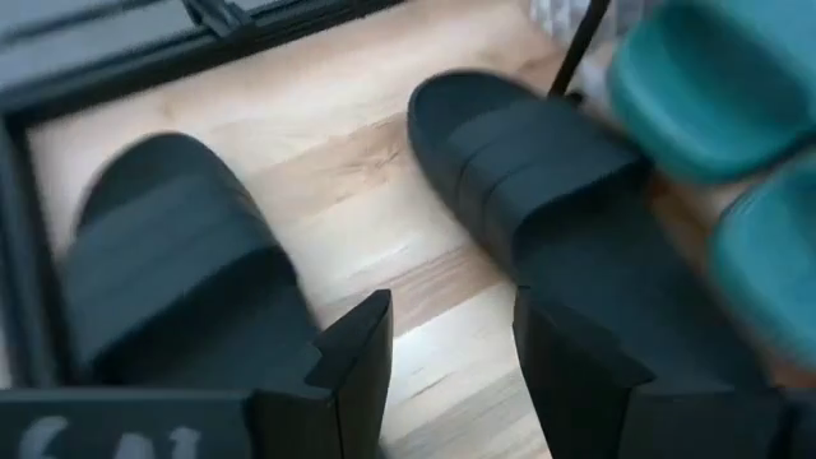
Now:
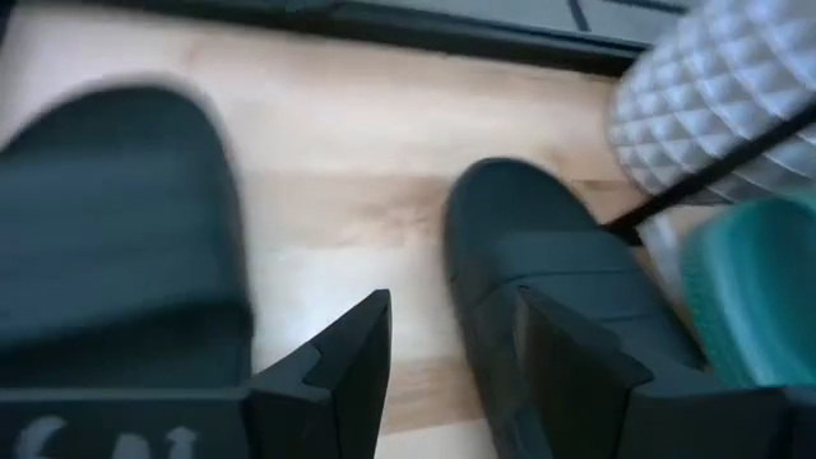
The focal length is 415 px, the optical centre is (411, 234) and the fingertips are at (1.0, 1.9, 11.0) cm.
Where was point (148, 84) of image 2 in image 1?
[149, 138]
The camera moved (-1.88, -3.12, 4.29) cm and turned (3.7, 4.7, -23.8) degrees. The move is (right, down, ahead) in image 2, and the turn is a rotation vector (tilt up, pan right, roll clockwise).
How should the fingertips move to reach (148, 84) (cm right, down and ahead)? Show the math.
In image 1: (149, 138)
Lens distortion: small
Corrected for the turn = (149, 138) rotated by (-3.7, -4.7, 23.8) degrees = (165, 54)
Parallax in y = 54 - 84 = -30 px
Pixels from centre = 54 - 234 = -180 px
Depth = (focal length * move down - pixels from centre * move ahead) / parallax = (415 * (-3.12) - (-180) * 4.29) / (-30) = (-1294.8 - (-772.2)) / (-30) = -522.6 / (-30) = 17.4 cm
Right of the camera = (x - centre x) * depth / focal length = (148 - 411) * 17.4 / 415 = -11.0 cm
Down from the camera = (y - centre y) * depth / focal length = (84 - 234) * 17.4 / 415 = -6.3 cm
Offset = (right, down, depth) - fingertips = (-11.0, -6.3, 17.4) - (1.0, 1.9, 11.0) = (-12.0, -8.2, 6.4) cm
Would closing now pinch that exact spot? no
